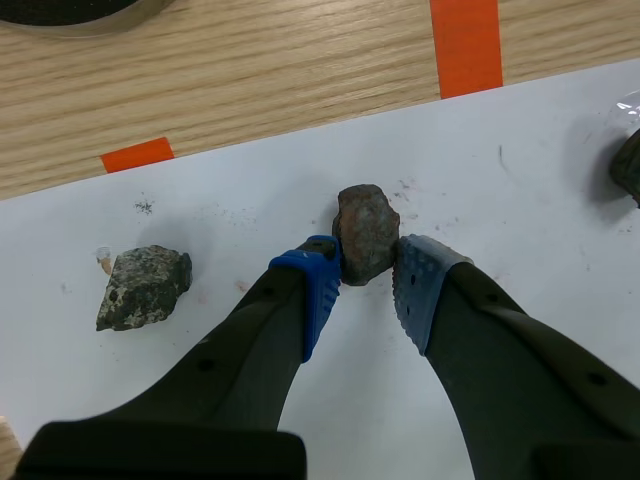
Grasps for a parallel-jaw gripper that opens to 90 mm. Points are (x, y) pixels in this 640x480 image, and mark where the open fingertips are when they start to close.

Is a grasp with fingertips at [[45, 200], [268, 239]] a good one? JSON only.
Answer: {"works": false, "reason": "misses"}

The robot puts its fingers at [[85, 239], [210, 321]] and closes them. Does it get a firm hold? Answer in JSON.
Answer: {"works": true}

